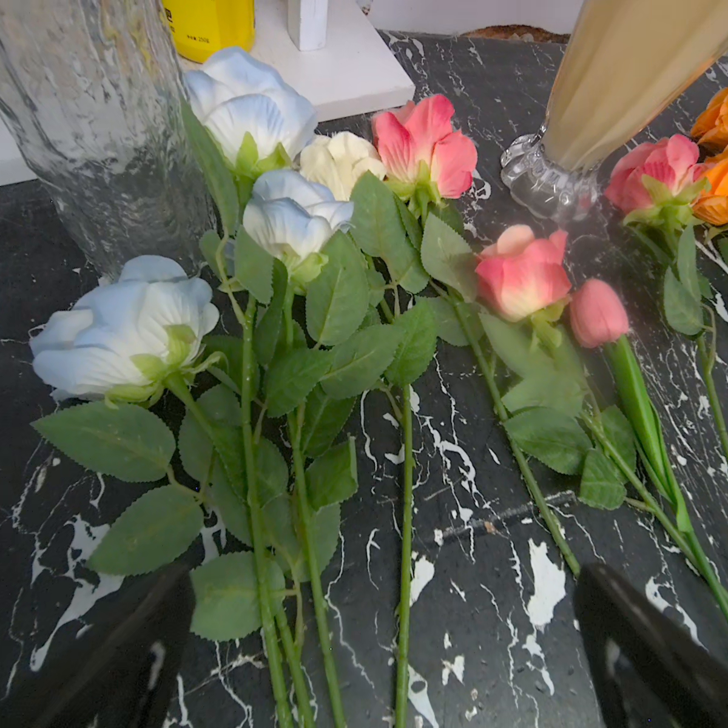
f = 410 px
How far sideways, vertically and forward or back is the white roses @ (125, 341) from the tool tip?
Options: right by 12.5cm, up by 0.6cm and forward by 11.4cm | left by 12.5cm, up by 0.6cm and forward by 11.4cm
left by 12.5cm, up by 0.6cm and forward by 11.4cm
